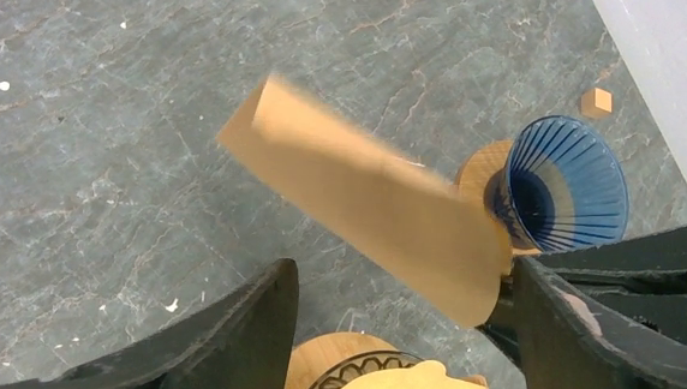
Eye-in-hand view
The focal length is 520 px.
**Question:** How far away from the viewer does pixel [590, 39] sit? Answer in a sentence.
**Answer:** The camera is separated from pixel [590, 39] by 62.5 cm.

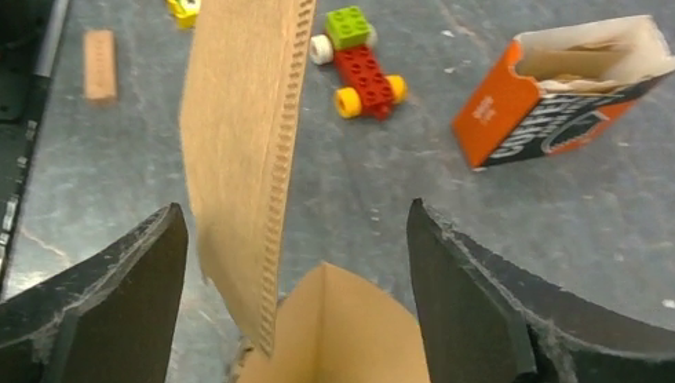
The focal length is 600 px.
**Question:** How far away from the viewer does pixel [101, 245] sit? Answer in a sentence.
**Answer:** The camera is separated from pixel [101, 245] by 46.6 cm.

